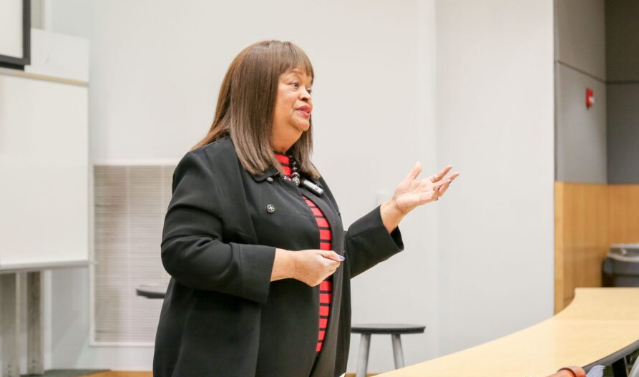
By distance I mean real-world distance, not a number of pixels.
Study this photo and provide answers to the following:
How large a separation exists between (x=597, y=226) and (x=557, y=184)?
121cm

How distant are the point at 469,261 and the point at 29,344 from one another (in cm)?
295

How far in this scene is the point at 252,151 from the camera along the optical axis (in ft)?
6.53

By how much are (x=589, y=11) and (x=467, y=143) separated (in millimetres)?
1696

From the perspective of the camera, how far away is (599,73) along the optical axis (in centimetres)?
684

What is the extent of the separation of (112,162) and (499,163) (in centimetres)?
266

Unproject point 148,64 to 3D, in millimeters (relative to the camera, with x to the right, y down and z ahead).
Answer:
(-1201, -874, 6095)

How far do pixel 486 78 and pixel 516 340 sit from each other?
3.03 meters

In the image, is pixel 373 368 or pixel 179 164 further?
pixel 373 368

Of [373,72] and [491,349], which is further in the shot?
[373,72]

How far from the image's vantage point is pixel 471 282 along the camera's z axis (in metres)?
5.80

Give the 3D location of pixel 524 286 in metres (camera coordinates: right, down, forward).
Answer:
(1.35, 0.64, 5.71)

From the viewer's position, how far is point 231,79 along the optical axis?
6.79 feet

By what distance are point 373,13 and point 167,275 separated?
7.37ft

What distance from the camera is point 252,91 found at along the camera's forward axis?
6.68 ft

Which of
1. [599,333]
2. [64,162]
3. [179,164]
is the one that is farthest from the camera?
[64,162]

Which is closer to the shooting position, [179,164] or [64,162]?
[179,164]

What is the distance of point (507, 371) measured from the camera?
2.41 meters

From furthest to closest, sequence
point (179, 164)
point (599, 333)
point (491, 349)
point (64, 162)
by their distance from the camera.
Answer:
point (64, 162) → point (599, 333) → point (491, 349) → point (179, 164)

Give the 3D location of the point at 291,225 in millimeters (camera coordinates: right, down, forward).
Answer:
(-63, 84, 1964)

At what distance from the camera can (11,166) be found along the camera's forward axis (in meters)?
5.31

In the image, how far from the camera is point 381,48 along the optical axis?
5802mm

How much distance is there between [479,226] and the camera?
582cm
